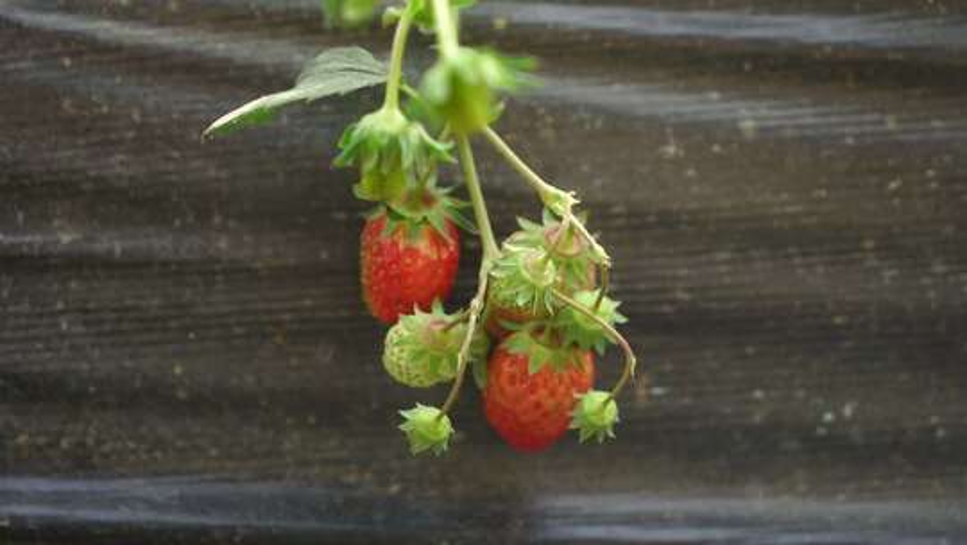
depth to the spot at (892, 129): 51 centimeters.
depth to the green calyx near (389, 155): 42 centimeters.
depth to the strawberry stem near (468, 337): 43 centimeters.
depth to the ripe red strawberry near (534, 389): 47 centimeters.
